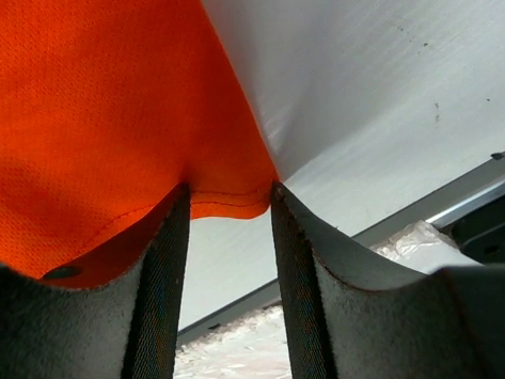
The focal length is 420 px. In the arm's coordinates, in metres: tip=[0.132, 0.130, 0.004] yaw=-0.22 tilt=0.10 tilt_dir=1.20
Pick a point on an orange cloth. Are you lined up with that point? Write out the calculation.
Orange cloth: at (62, 85)
Spot straight below the gripper: (232, 186)
Offset right in the image ≈ -0.045 m
Offset up in the image ≈ 0.049 m
Image right, in the arm's axes = (cos(yaw), sin(yaw)) = (cos(-0.22), sin(-0.22)) = (0.976, -0.218)
Image up, in the arm's axes = (-sin(yaw), cos(yaw)) = (0.218, 0.976)
Move = offset right × image right + offset up × image up = -0.045 × (0.976, -0.218) + 0.049 × (0.218, 0.976) = (-0.033, 0.058) m
New position = tip + move = (0.132, 0.130) + (-0.033, 0.058) = (0.099, 0.188) m
Length of the move = √((-0.033)² + 0.058²) = 0.067 m
Lined up (within 0.02 m)? 0.067 ≥ 0.02, so no
